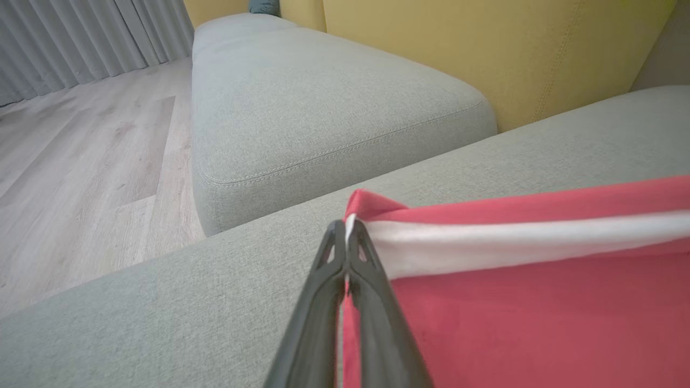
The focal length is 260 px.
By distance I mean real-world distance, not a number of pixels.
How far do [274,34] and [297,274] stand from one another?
112.3 cm

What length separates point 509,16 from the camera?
446 millimetres

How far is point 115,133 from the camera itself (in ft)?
4.63

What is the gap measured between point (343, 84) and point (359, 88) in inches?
1.39

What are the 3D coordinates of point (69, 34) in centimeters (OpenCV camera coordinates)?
(-257.6, -159.9, 227.0)

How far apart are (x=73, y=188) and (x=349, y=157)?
4.230ft

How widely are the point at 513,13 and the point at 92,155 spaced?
172.6cm

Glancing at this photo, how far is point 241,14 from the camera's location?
1.84 metres

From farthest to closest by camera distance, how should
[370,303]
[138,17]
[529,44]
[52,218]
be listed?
[138,17] > [52,218] > [529,44] > [370,303]

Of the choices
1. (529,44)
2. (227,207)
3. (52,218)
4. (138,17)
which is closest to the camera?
(227,207)

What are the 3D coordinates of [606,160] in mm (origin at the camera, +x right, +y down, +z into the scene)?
(248, -43, 239)

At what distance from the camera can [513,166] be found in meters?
0.25

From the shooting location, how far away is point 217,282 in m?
0.19

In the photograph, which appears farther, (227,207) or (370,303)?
(227,207)

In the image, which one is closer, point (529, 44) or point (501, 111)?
point (529, 44)

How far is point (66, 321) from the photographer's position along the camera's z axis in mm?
185

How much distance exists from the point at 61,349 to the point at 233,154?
0.930 ft

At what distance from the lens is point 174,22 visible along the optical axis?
2.59 meters

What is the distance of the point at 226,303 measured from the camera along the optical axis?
0.582 ft

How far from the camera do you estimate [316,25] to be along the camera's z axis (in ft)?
4.26

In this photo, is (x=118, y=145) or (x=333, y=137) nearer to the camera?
(x=333, y=137)

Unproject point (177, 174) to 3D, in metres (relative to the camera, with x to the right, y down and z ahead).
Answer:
(-0.664, -0.123, 1.031)

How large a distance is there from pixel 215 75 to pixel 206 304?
0.70 m
